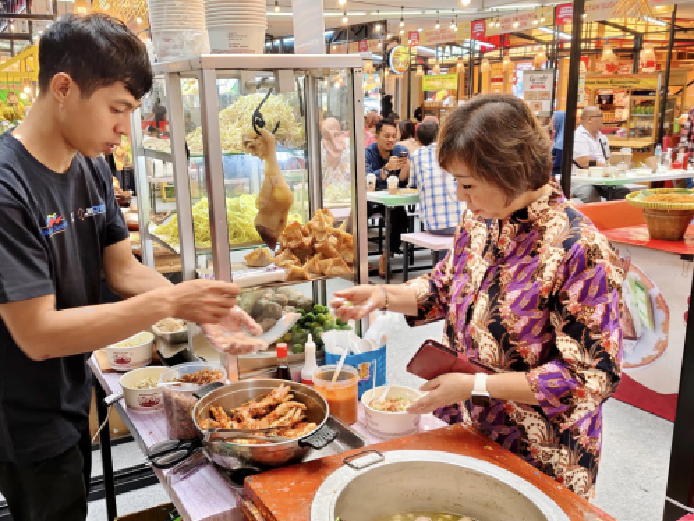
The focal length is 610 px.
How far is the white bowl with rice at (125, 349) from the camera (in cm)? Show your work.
Opposite edges: (106, 358), (154, 337)
Actual span ~ 20.1 cm
Span in pixels = sqrt((154 - 106)**2 + (358 - 337)**2) = 52 px
Distance = focal length * actual span / span in pixels = 610 * 20.1 / 52 = 235.8 cm
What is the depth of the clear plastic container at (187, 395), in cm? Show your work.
Opposite edges: (191, 362), (191, 439)
Actual span ~ 21.7 cm
Span in pixels = 439 - 362 = 77 px
Distance = focal length * actual span / span in pixels = 610 * 21.7 / 77 = 171.9 cm
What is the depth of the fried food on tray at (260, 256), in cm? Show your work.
Opposite edges: (244, 257), (273, 257)
Actual span ~ 10.7 cm
Span in pixels = 273 - 244 = 29 px
Distance = focal length * actual span / span in pixels = 610 * 10.7 / 29 = 225.1 cm
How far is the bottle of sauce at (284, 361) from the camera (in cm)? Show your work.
Opposite edges: (279, 342), (284, 379)
Actual span ~ 12.5 cm
Span in pixels = sqrt((284 - 279)**2 + (379 - 342)**2) = 37 px
Distance = focal length * actual span / span in pixels = 610 * 12.5 / 37 = 206.1 cm
